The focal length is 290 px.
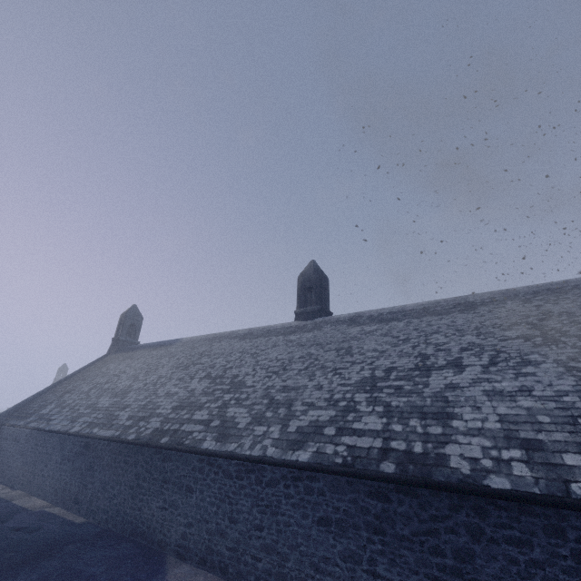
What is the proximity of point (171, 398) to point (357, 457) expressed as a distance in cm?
965

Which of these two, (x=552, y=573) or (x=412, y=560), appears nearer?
(x=552, y=573)

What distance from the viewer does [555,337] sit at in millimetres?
8508

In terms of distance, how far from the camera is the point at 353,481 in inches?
267

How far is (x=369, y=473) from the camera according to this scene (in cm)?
648

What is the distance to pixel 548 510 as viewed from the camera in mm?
5012

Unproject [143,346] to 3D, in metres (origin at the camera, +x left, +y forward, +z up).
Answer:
(12.21, 24.19, -4.65)

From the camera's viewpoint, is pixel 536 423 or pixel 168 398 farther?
pixel 168 398

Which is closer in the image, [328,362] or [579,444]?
[579,444]

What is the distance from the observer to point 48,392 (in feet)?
69.5

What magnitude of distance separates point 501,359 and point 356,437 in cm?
484

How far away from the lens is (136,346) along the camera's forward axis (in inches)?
983

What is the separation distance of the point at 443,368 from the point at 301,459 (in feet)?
16.6

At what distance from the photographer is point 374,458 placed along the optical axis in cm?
678

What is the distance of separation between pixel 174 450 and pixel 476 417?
9.16 metres

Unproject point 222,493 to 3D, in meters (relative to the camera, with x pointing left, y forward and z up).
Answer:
(1.98, 8.49, -5.93)

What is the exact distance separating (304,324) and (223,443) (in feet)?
27.8

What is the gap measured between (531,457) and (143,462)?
11.7 m

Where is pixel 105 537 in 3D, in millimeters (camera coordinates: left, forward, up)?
(6185, 9727, -8283)

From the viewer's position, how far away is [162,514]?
9391 mm

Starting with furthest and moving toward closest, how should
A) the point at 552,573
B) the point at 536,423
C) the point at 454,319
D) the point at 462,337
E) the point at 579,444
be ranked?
the point at 454,319, the point at 462,337, the point at 536,423, the point at 579,444, the point at 552,573

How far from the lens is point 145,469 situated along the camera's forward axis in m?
10.5

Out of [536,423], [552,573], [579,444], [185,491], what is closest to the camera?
[552,573]
